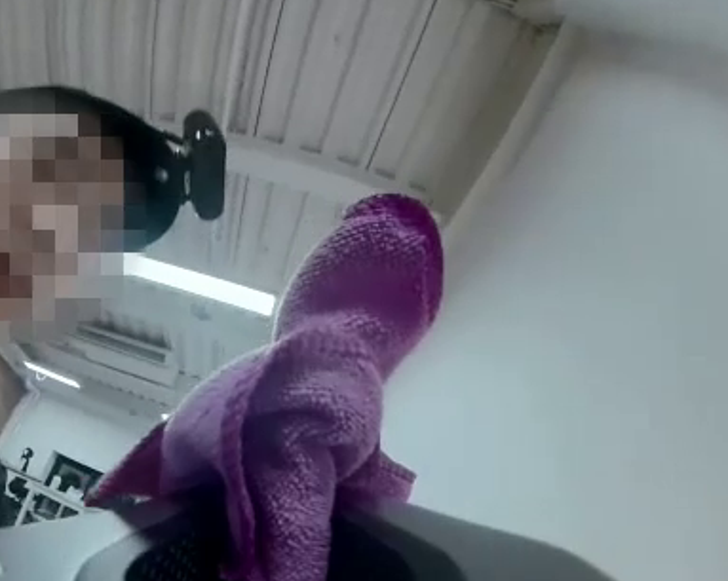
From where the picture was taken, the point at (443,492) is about 1082 millimeters away.
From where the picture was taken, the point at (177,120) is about 1446 millimeters away.
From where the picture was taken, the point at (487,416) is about 1086 millimeters away.
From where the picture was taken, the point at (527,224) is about 1222 millimeters away.
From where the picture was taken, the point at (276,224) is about 1967 millimeters away.
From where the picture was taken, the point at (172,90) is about 1330 millimeters away.
